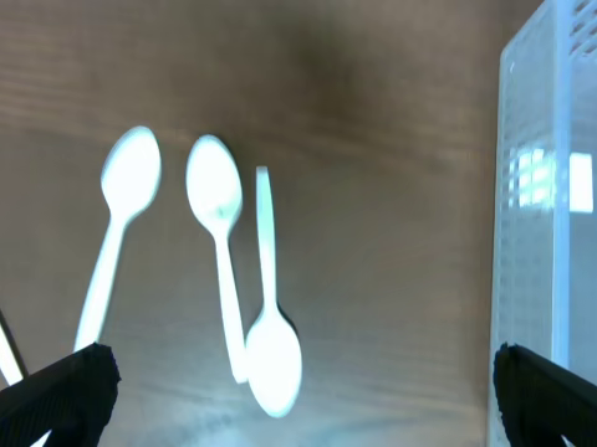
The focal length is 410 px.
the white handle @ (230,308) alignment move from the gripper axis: left: 5.0 cm, down: 10.7 cm
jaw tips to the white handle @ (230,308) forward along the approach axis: 15.9 cm
